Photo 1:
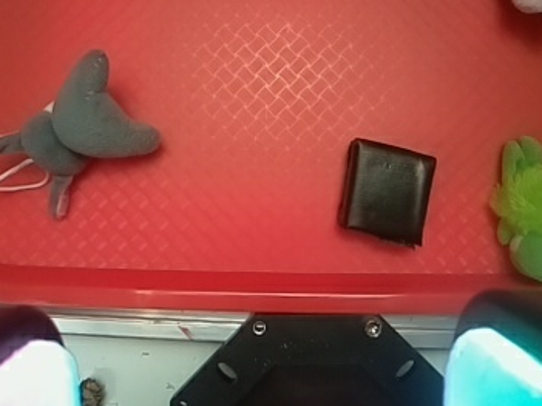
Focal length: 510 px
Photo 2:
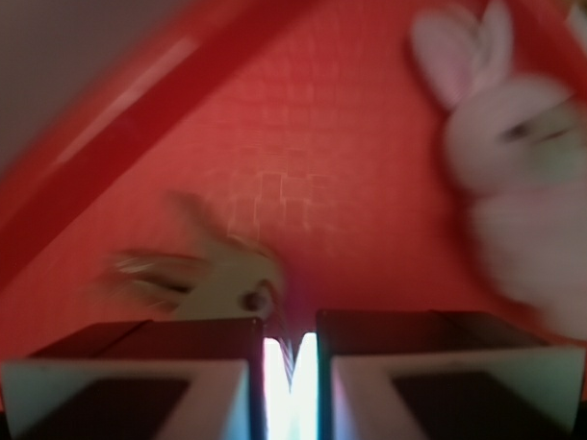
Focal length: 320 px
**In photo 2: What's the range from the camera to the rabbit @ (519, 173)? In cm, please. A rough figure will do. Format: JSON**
{"estimate_cm": 9}

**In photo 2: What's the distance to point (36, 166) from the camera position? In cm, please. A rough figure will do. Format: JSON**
{"estimate_cm": 9}

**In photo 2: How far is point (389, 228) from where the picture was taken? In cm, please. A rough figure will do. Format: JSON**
{"estimate_cm": 11}

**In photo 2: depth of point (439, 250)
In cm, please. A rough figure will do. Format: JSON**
{"estimate_cm": 11}

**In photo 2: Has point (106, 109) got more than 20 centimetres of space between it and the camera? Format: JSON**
{"estimate": false}

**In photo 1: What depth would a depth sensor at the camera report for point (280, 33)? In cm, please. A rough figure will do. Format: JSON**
{"estimate_cm": 28}

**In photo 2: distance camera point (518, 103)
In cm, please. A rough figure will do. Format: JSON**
{"estimate_cm": 9}

